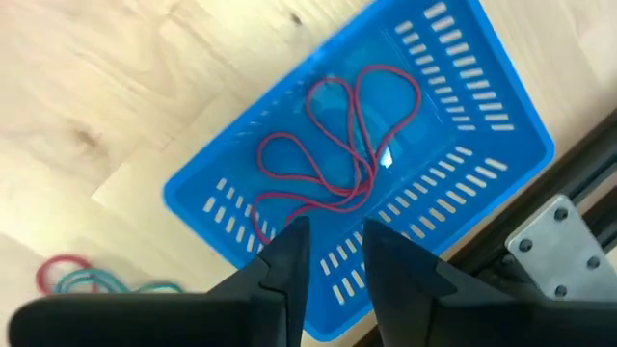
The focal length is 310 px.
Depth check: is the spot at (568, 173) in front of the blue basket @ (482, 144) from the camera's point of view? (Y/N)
N
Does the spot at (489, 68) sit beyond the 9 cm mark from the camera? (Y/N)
Y
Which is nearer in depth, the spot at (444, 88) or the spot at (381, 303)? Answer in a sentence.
It looks like the spot at (381, 303) is nearer.
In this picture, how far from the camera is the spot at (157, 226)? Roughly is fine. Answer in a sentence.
That's 19 cm.
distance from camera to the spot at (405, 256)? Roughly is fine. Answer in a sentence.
It's roughly 8 cm from the lens.
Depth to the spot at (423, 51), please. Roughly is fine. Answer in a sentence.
The depth is 17 cm.
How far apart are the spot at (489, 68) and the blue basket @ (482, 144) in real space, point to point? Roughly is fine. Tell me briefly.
Around 5 cm.
